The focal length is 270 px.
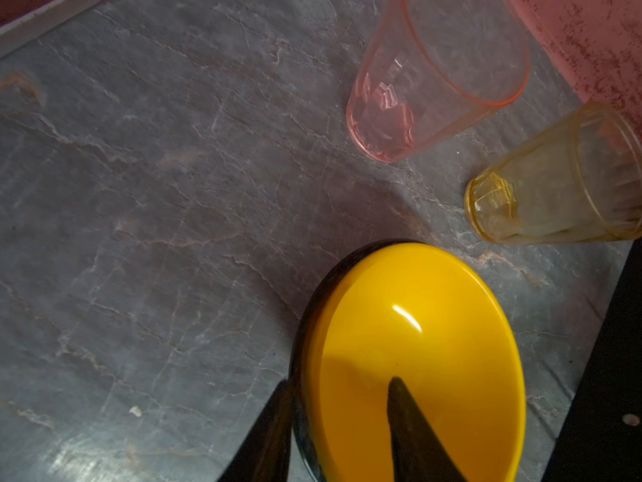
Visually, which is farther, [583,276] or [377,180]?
[583,276]

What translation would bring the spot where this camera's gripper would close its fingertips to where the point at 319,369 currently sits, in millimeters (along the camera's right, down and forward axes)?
(-6, -7, 5)

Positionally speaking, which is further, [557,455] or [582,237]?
[557,455]

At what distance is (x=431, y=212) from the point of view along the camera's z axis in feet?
0.712

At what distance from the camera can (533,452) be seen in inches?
8.25

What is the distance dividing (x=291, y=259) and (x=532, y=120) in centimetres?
30.4

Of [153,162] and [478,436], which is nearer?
[478,436]

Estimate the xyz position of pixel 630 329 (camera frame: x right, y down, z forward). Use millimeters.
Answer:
(261, 69, 209)

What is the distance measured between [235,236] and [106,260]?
6.3 centimetres

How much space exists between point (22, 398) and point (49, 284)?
4.6 cm

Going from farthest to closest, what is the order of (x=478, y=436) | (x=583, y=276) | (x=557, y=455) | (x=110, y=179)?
(x=583, y=276) > (x=557, y=455) > (x=110, y=179) > (x=478, y=436)

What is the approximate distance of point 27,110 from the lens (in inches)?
5.82

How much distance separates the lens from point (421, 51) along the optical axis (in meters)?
0.114

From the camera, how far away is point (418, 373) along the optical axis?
14.7cm

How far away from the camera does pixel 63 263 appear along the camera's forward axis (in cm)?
14.2

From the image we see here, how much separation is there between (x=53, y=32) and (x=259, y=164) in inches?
4.78

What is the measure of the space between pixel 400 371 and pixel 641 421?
0.570 feet

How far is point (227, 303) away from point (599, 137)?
0.262 metres

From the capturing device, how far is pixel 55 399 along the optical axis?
0.134 metres

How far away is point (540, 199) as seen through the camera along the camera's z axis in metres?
0.162

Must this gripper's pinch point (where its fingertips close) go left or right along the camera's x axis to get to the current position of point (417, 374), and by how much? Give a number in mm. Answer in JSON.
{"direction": "right", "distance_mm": 47}

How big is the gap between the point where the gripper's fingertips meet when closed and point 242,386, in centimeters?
8.4

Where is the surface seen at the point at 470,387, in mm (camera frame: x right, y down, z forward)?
(79, 72, 137)

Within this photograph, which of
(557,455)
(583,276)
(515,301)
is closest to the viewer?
(557,455)

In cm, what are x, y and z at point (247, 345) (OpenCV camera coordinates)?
(-4.2, 5.6, 16.0)

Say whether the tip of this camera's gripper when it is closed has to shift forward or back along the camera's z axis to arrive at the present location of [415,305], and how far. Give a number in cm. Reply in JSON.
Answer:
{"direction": "forward", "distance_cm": 5.4}

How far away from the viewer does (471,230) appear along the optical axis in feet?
0.747
